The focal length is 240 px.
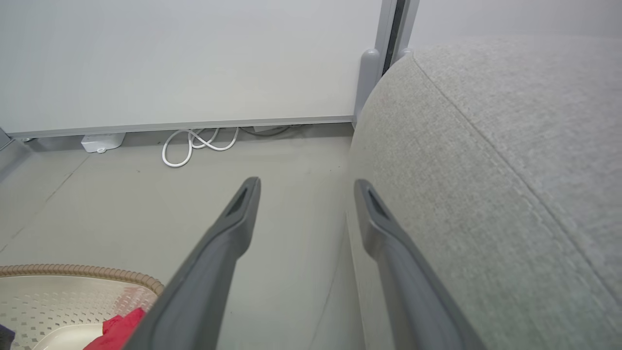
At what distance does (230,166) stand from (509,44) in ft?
1.81

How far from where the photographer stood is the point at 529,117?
120 mm

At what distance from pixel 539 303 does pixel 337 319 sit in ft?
1.08

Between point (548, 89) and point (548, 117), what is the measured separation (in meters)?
0.03

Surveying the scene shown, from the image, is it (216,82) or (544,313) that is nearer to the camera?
(544,313)

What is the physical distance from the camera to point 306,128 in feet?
2.35

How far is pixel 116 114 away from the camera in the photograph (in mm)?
567

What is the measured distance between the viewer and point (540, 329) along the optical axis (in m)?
0.08

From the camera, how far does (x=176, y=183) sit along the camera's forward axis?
1.826ft

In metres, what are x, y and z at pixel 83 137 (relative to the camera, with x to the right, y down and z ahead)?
(-0.670, -0.108, 0.681)

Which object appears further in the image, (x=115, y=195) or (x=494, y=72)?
(x=115, y=195)

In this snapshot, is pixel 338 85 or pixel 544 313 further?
pixel 338 85

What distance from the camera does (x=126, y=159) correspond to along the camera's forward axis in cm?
61.7

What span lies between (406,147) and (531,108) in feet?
0.24

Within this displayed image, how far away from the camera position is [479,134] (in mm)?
130

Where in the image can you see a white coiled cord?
(199, 140)

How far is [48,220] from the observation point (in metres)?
0.48

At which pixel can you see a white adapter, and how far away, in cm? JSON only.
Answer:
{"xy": [102, 142], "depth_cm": 62.9}

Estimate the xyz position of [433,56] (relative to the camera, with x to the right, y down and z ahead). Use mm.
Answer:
(112, -106, 210)
